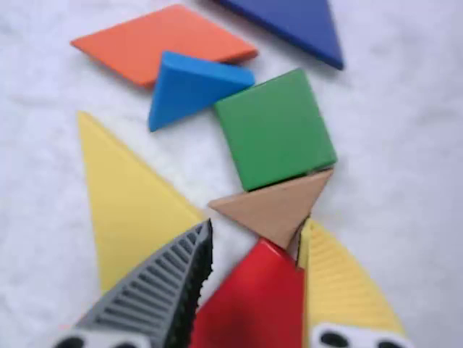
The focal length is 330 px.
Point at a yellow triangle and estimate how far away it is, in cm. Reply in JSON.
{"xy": [126, 202], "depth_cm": 13.8}
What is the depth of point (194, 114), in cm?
13.5
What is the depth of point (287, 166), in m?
0.12
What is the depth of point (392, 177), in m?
0.12
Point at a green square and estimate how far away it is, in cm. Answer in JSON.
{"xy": [275, 127], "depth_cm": 12.2}
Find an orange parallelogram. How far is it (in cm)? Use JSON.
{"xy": [162, 43], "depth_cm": 12.9}
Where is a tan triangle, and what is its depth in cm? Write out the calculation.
Location: (270, 209)
Endpoints: (270, 186), (287, 249)
Span in the image = sqrt((287 - 270)**2 + (249 - 186)**2) = 65 px
Physical span ~ 2.6 cm
Depth = focal length * physical span / span in the image = 330 * 2.6 / 65 = 13.2 cm
